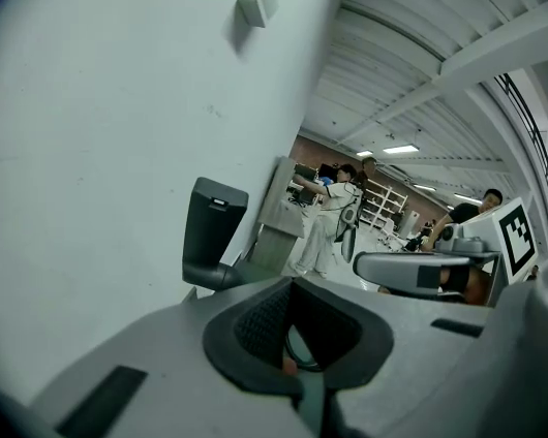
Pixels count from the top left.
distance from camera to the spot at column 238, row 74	29.3 centimeters
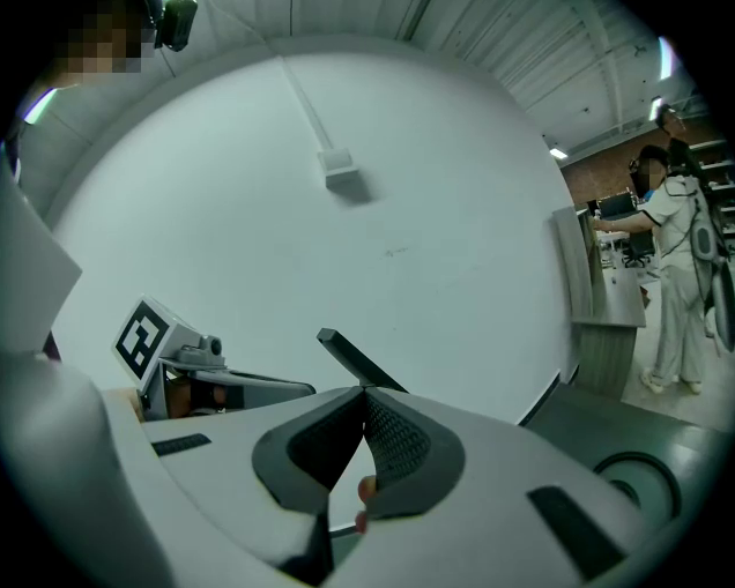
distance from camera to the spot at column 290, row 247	38.8 centimeters
